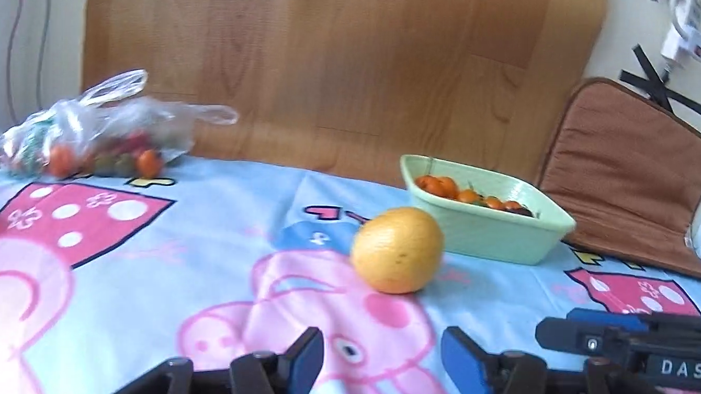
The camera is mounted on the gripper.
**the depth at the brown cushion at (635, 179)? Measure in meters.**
0.549

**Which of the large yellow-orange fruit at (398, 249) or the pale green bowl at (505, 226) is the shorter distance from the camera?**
large yellow-orange fruit

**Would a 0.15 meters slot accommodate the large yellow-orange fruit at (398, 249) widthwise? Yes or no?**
yes

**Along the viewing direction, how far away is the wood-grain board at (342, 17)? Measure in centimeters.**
43.6

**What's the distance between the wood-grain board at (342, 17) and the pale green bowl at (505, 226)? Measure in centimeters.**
33.4

